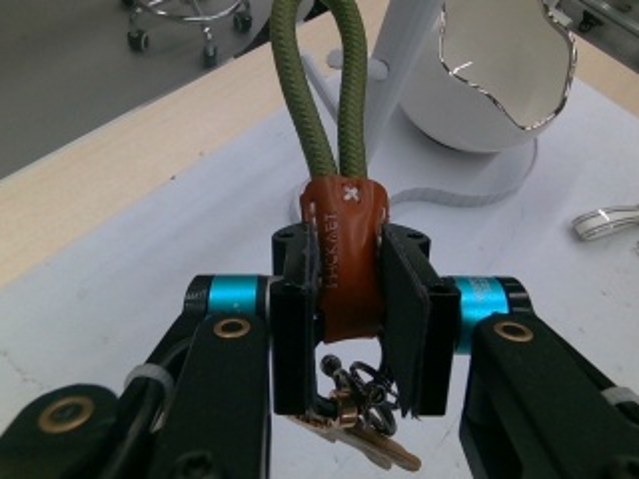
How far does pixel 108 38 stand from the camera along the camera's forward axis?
4.024 feet

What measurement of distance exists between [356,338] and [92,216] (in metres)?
0.259

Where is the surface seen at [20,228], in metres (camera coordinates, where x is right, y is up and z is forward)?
(-0.195, 0.007, 0.274)

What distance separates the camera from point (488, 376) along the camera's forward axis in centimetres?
6.6

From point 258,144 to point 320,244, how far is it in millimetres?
256

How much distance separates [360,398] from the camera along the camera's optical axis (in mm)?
88

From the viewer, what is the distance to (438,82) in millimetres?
280

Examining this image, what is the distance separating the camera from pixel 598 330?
1.020 ft

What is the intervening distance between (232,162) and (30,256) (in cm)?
14.6

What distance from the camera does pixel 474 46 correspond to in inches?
13.91

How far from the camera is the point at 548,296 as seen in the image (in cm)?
31.5

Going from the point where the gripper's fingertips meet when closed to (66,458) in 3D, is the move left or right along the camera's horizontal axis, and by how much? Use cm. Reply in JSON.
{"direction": "left", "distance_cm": 3.6}

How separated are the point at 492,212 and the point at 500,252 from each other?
0.035 m

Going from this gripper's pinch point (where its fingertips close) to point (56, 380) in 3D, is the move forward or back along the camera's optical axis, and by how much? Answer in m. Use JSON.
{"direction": "forward", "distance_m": 0.111}

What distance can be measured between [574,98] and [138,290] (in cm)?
44.3

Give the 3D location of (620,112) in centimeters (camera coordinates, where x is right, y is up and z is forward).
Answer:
(30.4, 12.9, 44.5)

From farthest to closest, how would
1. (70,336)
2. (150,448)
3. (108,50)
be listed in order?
(108,50) > (70,336) > (150,448)

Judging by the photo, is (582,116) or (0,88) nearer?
(582,116)

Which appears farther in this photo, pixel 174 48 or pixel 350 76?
pixel 174 48

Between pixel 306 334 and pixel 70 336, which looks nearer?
pixel 306 334

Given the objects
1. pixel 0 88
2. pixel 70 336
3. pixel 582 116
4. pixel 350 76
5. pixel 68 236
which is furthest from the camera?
pixel 0 88

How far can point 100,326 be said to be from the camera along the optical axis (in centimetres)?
24.1

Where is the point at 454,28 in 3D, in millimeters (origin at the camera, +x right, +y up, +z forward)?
(107, 168, 346)

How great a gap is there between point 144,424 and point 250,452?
0.019 meters

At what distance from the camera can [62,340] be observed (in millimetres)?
234

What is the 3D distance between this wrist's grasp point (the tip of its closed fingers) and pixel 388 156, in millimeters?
232

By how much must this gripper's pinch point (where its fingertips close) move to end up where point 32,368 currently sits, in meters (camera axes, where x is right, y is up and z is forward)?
(-0.160, -0.063, 0.111)
